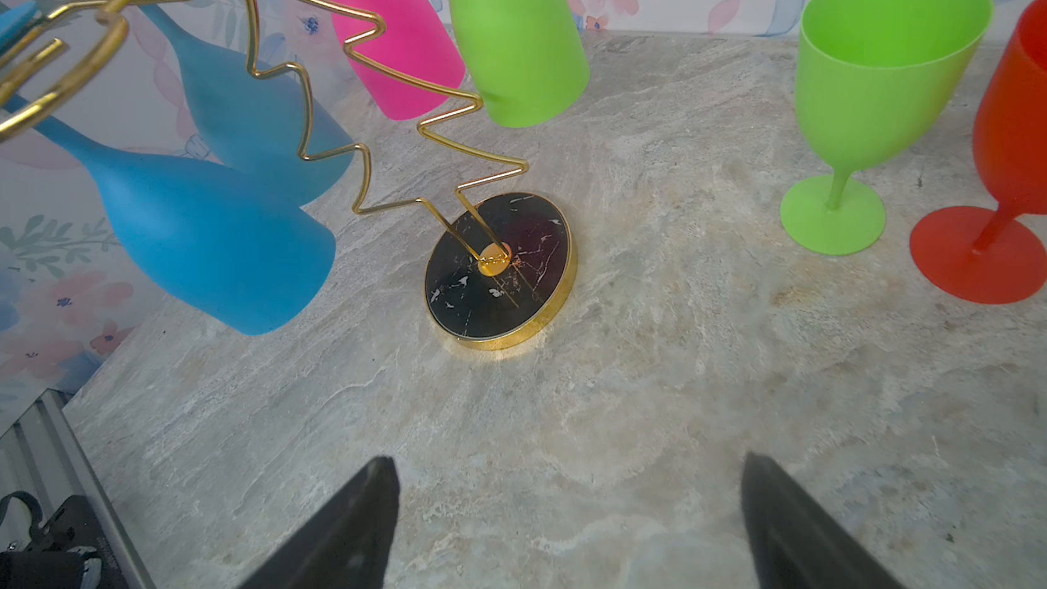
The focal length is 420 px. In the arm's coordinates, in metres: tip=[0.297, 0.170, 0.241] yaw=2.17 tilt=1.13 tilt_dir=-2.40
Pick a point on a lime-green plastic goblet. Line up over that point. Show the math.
Lime-green plastic goblet: at (898, 22)
Going straight down, the gripper lands at: (667, 541)
Error right in the image: about 0.184 m
Error up in the image: about 0.227 m
Image right, in the arm's axes = (cos(yaw), sin(yaw)) = (cos(2.17), sin(2.17)) = (-0.564, 0.826)
Image up, in the arm's axes = (-sin(yaw), cos(yaw)) = (-0.826, -0.564)
Move = error right * image right + error up * image up = 0.184 * (-0.564, 0.826) + 0.227 * (-0.826, -0.564) = (-0.291, 0.024) m
New position = tip + move = (0.297, 0.170) + (-0.291, 0.024) = (0.006, 0.194) m
Distance to move = sqrt((-0.291)^2 + 0.024^2) = 0.292 m
Already lined up (within 0.02 m)? 0.292 >= 0.02, so no
